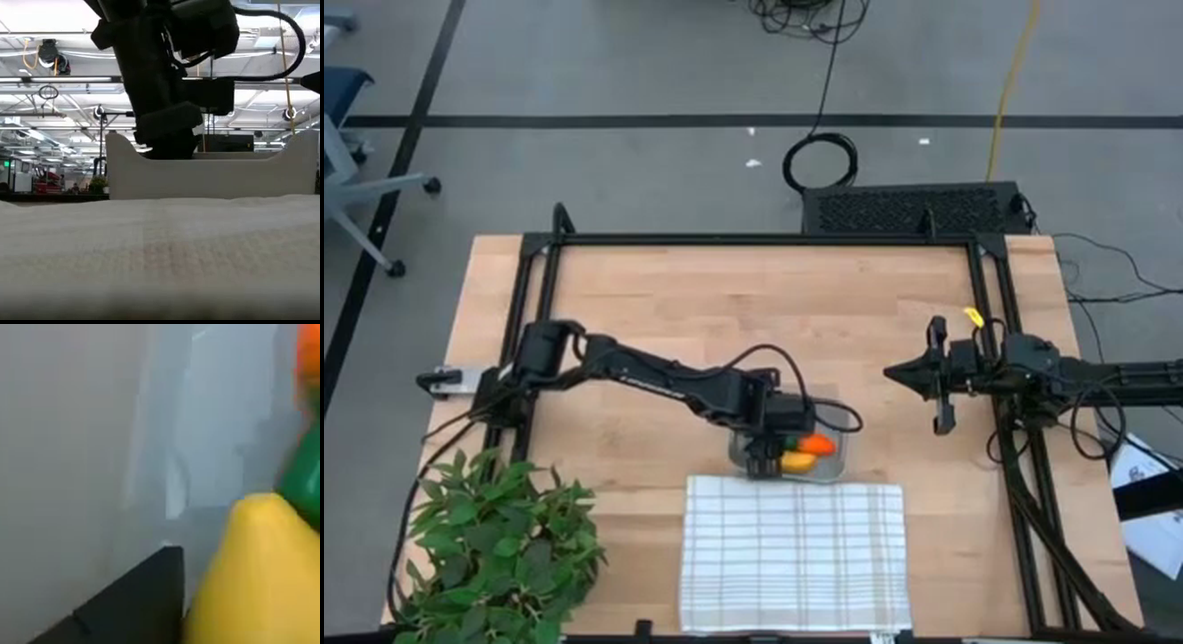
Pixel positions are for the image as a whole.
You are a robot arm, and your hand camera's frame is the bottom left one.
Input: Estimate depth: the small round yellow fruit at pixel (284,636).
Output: roughly 8.6 centimetres
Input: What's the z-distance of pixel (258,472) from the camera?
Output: roughly 11.9 centimetres
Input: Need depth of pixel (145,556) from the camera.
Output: roughly 12.9 centimetres
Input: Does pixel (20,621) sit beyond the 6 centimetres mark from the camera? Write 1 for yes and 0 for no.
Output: 1
